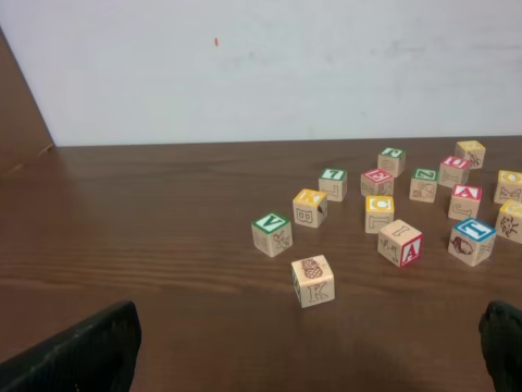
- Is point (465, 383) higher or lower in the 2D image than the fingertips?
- Lower.
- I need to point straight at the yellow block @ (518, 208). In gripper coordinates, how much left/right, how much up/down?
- 217 mm right, 98 mm down.
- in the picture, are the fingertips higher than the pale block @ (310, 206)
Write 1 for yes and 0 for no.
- 0.
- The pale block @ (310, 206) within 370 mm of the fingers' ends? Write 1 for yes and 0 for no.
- 1
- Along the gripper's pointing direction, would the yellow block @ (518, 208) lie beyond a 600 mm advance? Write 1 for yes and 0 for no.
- 0
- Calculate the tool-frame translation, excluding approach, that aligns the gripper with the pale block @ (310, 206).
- 4 mm right, 108 mm down.
